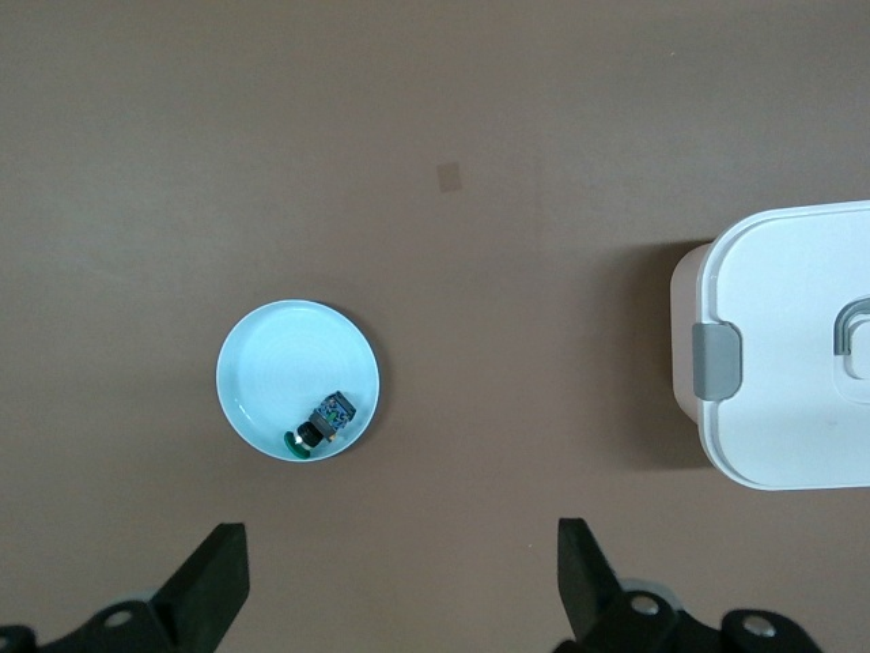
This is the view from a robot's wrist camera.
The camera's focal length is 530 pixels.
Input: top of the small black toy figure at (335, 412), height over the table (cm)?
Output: ~3.3 centimeters
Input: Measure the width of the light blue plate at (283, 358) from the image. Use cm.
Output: ~18.5 centimeters
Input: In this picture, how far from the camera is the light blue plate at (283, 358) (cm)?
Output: ~60.3 centimeters
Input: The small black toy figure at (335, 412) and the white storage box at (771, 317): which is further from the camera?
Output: The small black toy figure
